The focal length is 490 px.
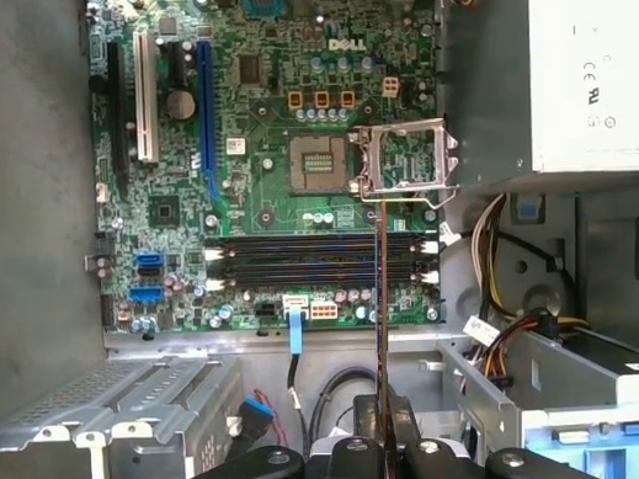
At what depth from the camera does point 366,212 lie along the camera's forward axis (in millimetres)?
351

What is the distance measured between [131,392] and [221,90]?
0.210 m

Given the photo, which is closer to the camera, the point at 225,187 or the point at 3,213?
the point at 3,213

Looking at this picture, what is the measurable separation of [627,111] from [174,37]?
11.48 inches

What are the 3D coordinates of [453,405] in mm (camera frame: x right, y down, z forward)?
(92, 114, 323)

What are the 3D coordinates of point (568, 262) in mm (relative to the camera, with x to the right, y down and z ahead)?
(190, 18, 359)

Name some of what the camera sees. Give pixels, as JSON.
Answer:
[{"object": "ram", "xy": [381, 318]}]

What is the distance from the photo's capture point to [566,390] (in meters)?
0.253

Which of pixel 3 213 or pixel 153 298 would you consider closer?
pixel 3 213

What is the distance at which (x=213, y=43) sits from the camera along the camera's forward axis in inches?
13.93

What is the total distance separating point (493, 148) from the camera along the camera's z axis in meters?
0.258

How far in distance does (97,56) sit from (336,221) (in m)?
0.203

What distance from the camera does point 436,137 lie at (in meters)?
0.328

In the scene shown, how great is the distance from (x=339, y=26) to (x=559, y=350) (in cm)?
26.1

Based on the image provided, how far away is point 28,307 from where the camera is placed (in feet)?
0.913

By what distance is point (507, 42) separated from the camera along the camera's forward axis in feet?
0.767

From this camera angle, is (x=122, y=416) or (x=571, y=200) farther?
(x=571, y=200)

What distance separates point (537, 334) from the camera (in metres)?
0.299
